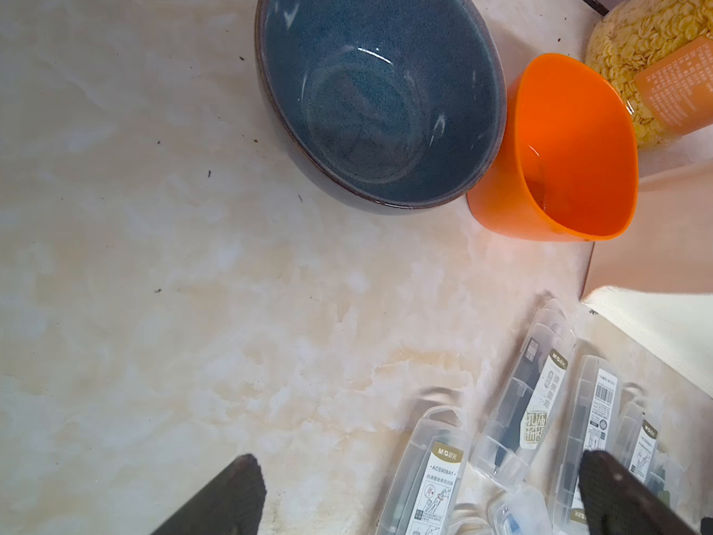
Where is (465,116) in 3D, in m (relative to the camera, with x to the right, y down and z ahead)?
(0.070, -0.090, 0.220)

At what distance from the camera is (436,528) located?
8.49 inches

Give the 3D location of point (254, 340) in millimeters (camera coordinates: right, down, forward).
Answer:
(-55, 39, 217)

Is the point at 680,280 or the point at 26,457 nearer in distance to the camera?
the point at 26,457

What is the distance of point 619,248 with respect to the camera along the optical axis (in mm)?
279

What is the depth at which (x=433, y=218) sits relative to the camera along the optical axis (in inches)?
10.16

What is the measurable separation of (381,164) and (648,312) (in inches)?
9.85

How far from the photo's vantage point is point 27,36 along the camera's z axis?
0.675 ft

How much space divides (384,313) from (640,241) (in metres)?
0.23

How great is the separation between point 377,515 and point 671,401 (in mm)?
317

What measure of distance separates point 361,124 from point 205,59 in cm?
9.4

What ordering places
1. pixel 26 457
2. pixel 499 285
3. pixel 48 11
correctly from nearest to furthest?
pixel 26 457
pixel 48 11
pixel 499 285

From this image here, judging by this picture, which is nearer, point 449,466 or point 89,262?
point 89,262

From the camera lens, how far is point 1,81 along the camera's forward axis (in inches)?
7.91

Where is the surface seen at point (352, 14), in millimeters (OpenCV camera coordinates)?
(0, -143, 222)

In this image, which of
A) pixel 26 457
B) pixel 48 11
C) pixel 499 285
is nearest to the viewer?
pixel 26 457

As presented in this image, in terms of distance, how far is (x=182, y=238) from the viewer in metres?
0.21

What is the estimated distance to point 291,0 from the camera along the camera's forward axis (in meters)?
0.19

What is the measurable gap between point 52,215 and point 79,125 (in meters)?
0.04

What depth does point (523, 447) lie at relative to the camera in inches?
9.42

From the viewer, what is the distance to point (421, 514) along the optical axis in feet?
0.70

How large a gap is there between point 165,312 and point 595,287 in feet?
1.03

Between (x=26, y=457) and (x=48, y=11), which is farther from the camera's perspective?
(x=48, y=11)
